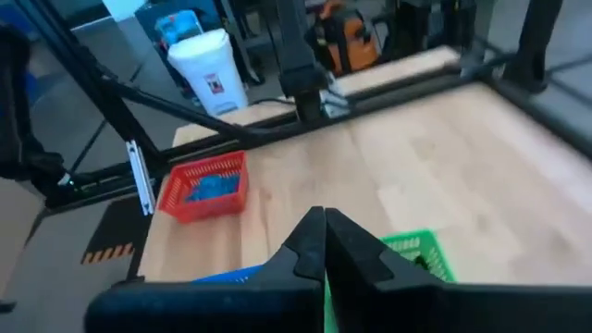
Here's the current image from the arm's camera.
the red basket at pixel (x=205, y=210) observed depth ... 51.8 centimeters
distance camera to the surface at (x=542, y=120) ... 50.1 centimeters
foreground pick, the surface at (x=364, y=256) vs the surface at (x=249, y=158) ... the surface at (x=364, y=256)
